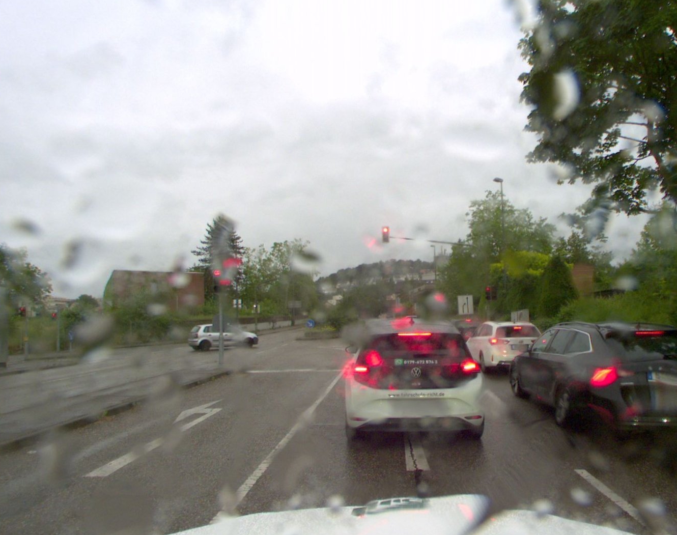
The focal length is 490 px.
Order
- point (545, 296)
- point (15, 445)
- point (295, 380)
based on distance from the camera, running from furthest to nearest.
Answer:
point (545, 296), point (295, 380), point (15, 445)

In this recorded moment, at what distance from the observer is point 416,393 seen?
18.5 ft

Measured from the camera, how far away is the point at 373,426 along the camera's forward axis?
5649 mm

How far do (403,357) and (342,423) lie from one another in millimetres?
1082

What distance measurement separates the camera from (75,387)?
12509 mm

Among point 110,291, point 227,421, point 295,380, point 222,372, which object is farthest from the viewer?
point 110,291

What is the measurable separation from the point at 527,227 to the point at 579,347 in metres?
52.8

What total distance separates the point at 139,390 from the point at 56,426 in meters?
3.53

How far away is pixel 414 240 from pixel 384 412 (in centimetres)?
2471

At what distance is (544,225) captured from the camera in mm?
55249

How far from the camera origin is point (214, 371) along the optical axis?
14.0 metres

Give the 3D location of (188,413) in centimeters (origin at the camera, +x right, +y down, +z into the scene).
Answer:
(-250, 245, 840)

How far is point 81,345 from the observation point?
3894 centimetres

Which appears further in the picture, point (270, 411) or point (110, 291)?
point (110, 291)

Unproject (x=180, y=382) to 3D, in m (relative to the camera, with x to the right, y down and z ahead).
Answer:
(-3.67, 2.69, 11.84)

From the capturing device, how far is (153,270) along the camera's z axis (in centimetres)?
7968

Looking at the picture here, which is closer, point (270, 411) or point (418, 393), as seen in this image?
point (418, 393)

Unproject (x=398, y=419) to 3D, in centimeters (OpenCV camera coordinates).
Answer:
(72, 177, 563)

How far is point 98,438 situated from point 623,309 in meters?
19.1

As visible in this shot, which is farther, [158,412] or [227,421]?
[158,412]

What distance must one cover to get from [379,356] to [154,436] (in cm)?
335

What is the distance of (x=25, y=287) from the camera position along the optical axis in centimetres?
7469

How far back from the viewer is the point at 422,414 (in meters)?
5.57
